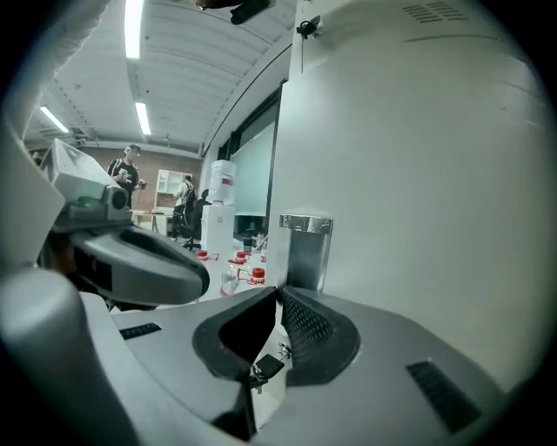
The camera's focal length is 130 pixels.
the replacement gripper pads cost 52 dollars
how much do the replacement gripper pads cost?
52 dollars
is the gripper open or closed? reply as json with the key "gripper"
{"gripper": "closed"}
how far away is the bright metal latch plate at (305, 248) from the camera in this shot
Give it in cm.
10 centimetres.
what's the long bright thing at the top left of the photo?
it's a tube-style ceiling light.
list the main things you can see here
gripper jaws, another robot arm, red-capped bottles, water dispenser, people, ceiling lights, big pale panel
